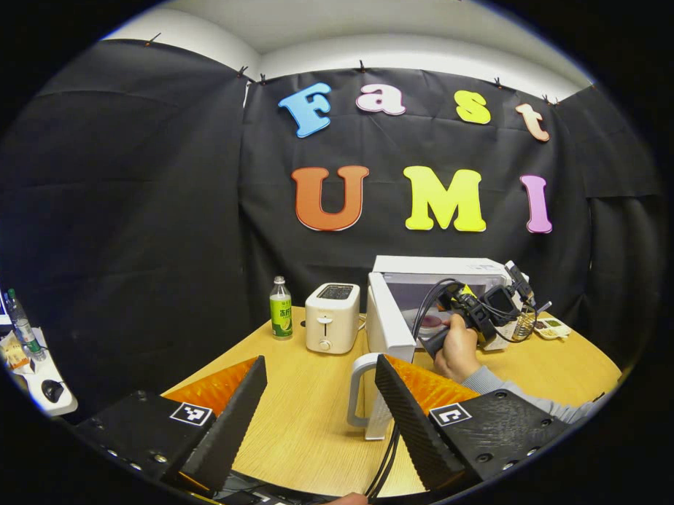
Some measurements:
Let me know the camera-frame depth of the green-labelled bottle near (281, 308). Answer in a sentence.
The z-distance from the camera to the green-labelled bottle near (281, 308) is 59.5 centimeters.
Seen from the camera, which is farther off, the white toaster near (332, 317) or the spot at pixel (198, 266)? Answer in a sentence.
Depth comparison of the white toaster near (332, 317) and the spot at pixel (198, 266): the farther is the spot at pixel (198, 266).
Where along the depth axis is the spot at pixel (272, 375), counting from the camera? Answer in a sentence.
The range from the camera to the spot at pixel (272, 375) is 43.4 centimeters.
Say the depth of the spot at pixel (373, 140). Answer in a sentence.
The spot at pixel (373, 140) appears at a camera distance of 87.6 centimeters.
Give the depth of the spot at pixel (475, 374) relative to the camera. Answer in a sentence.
The spot at pixel (475, 374) sits 24.3 centimeters from the camera.
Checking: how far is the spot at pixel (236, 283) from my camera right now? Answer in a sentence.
The depth of the spot at pixel (236, 283) is 92.6 centimeters.
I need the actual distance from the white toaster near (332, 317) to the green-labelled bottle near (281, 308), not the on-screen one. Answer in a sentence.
The real-world distance between the white toaster near (332, 317) and the green-labelled bottle near (281, 308) is approximately 15.3 centimeters.
